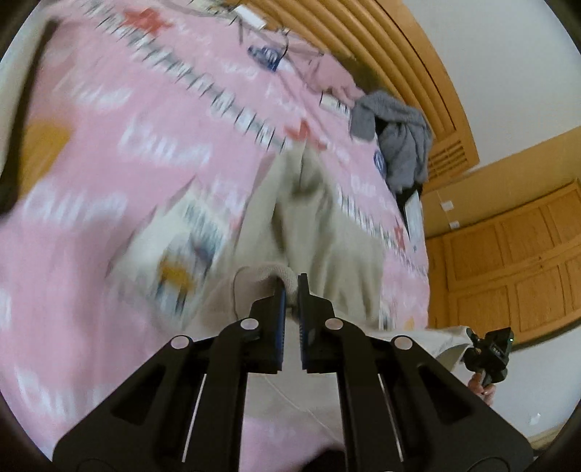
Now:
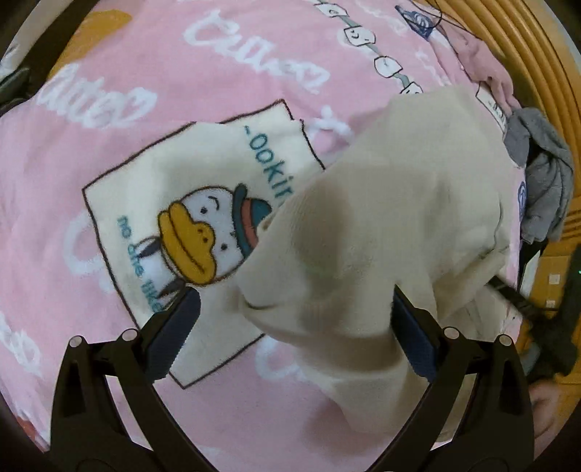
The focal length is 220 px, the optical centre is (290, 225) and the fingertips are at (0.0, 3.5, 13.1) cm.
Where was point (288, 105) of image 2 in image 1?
[198, 177]
